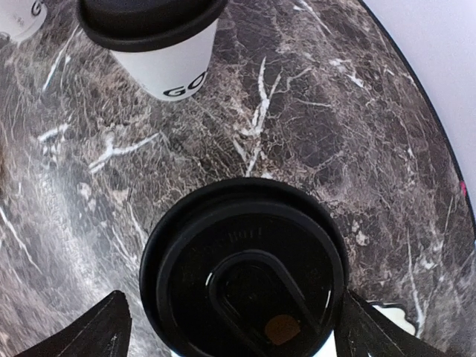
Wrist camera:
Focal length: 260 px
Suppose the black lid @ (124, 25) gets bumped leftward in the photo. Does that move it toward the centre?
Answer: No
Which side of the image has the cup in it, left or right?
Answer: Left
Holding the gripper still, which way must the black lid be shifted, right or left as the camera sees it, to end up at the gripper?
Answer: Right
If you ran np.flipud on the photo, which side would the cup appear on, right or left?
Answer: Left
